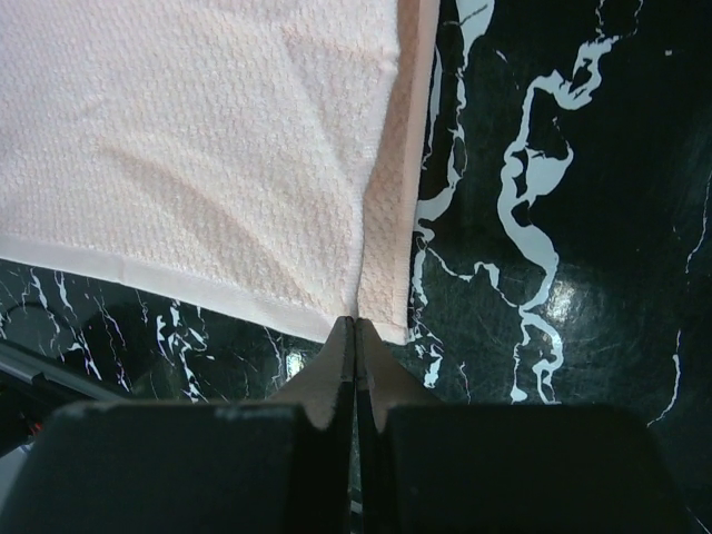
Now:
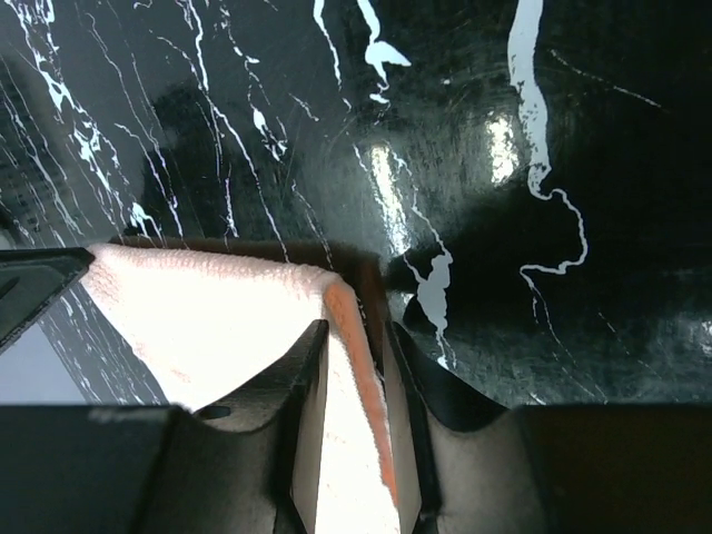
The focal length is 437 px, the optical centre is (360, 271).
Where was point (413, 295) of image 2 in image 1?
moved
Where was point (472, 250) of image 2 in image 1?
moved
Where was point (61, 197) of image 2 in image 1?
out of view
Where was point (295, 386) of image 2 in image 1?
on the gripper
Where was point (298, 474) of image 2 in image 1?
on the gripper
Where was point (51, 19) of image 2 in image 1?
out of view
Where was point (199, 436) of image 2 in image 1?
on the gripper
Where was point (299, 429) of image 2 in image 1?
on the gripper
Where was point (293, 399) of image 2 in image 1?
on the gripper
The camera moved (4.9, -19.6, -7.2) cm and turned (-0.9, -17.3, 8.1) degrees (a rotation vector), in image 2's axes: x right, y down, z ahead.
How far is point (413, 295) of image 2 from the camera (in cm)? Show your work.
In image 1: it moved, so can't triangulate
Estimated depth: about 14.4 cm
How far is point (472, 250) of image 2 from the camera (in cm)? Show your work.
In image 1: it moved, so can't triangulate
Estimated depth: about 12.2 cm
